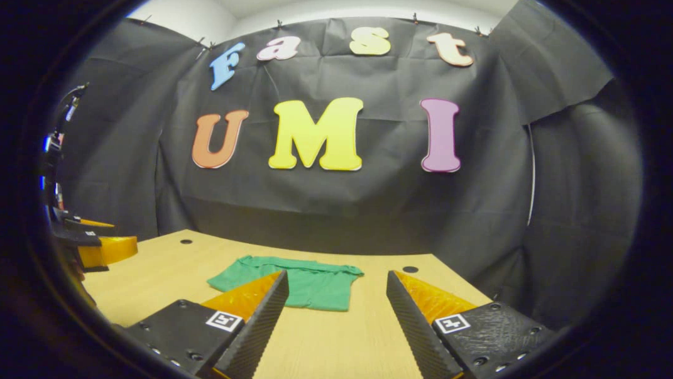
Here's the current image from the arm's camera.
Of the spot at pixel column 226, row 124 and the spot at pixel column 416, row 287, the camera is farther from the spot at pixel column 226, row 124.
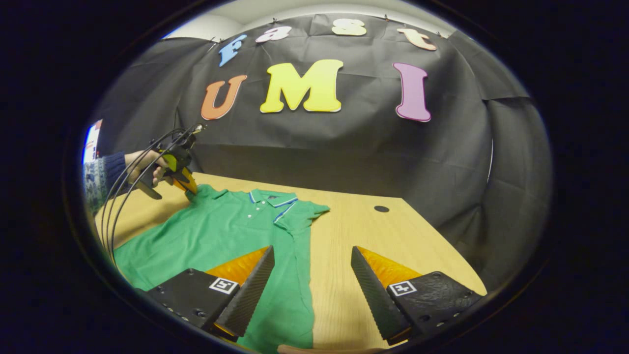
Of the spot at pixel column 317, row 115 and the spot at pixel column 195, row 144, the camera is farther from the spot at pixel column 195, row 144.
